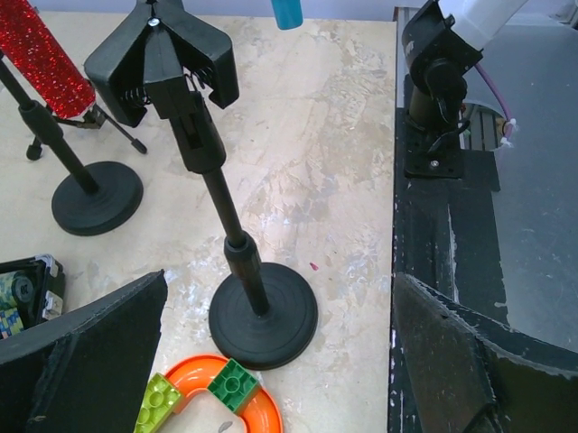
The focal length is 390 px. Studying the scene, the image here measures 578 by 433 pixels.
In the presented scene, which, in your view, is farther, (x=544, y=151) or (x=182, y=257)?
(x=544, y=151)

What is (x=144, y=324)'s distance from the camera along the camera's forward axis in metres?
0.127

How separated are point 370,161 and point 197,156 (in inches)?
14.00

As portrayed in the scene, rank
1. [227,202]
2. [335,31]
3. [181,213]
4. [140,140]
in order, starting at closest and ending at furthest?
[227,202] → [181,213] → [140,140] → [335,31]

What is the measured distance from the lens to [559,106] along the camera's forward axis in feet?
1.725

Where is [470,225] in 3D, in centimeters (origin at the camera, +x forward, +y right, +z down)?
(42.9, 20.4, 1.1)

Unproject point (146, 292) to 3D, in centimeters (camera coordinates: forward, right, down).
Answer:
(12.9, -4.7, 2.5)

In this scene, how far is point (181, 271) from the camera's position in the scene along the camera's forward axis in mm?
433

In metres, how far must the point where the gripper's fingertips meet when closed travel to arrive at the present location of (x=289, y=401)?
0.246

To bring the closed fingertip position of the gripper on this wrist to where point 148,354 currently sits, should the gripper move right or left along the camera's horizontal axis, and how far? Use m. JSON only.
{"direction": "left", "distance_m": 0.043}

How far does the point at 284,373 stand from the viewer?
36.3 centimetres

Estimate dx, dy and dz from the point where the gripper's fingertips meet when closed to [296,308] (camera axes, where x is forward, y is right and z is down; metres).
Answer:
(0.235, 0.011, 0.065)

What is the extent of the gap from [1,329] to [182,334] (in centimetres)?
16.3

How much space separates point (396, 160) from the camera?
1.636 ft

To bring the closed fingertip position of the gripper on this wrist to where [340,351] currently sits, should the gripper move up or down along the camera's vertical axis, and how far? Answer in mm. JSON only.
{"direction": "down", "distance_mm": 104}

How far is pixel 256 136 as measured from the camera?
1.786ft

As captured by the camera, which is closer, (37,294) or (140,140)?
(37,294)

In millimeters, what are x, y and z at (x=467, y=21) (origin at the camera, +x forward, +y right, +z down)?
(382, 179, -196)

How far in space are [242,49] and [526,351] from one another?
0.683m

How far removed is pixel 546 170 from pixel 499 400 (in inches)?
19.32

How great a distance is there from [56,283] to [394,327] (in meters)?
0.349

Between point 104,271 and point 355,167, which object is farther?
point 355,167

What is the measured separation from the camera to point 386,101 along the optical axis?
568 mm

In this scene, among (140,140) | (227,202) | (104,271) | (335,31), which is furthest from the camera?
(335,31)

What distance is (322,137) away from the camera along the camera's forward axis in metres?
0.535

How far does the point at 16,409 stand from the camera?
0.070 metres

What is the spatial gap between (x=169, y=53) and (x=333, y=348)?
0.312 m
